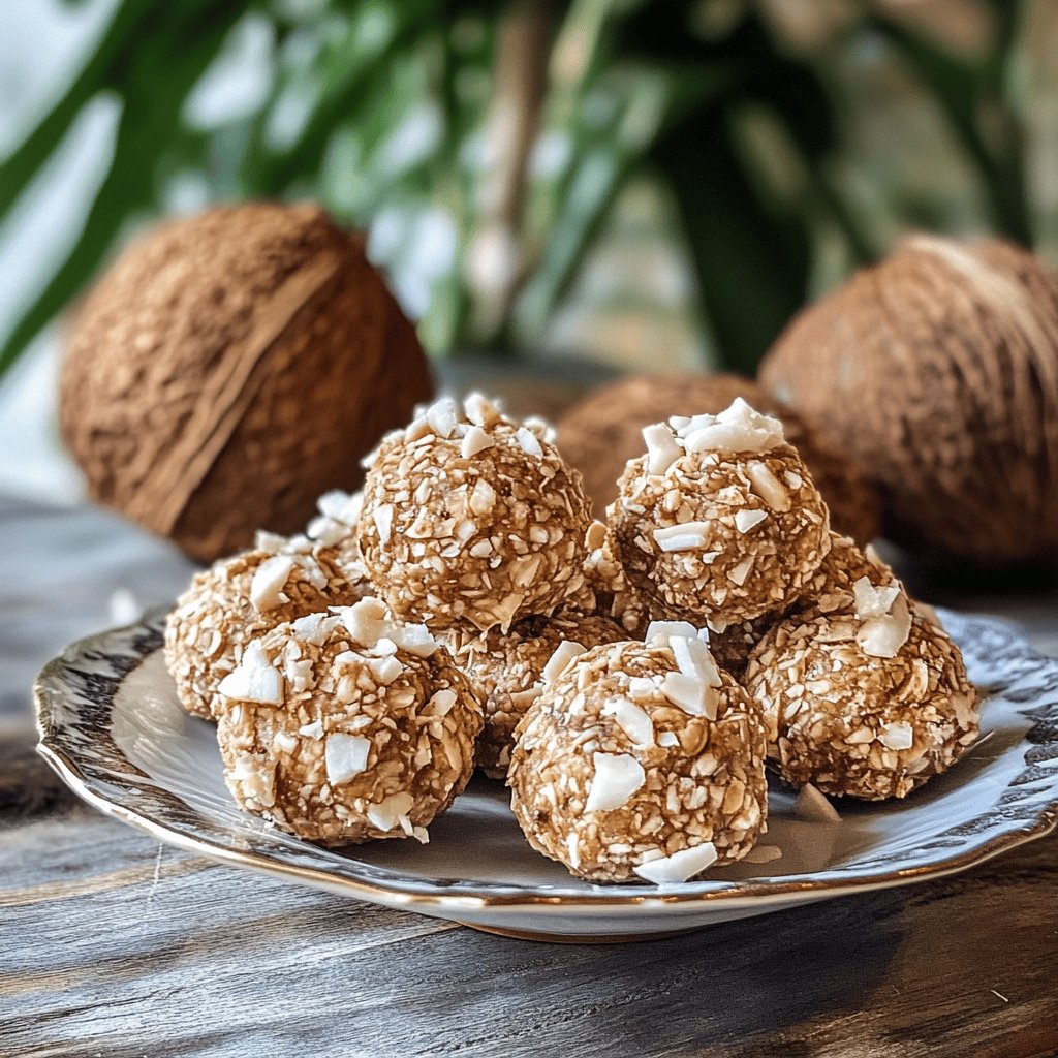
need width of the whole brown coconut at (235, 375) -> I'd put it at 100 mm.
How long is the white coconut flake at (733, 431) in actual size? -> Estimated 19 mm.
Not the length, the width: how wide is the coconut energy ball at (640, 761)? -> Maybe 43 mm.
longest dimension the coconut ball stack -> It measures roughly 143 mm.
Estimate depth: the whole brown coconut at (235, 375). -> I'd estimate 542 mm.
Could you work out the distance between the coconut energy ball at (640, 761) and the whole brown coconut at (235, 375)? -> Somewhere around 252 mm.
